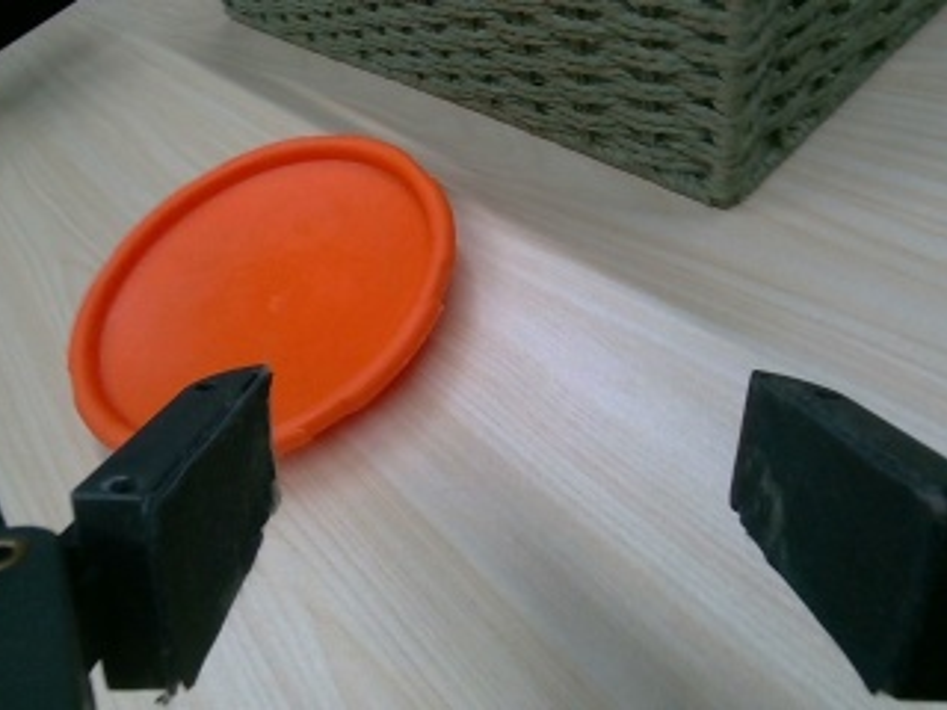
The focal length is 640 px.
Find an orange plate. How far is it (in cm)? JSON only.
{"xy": [282, 270], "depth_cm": 25.3}
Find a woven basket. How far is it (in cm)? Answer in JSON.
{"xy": [682, 87], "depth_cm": 19.0}
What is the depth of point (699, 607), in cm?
15.0
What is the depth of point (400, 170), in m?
0.24
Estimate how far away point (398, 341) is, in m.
0.20
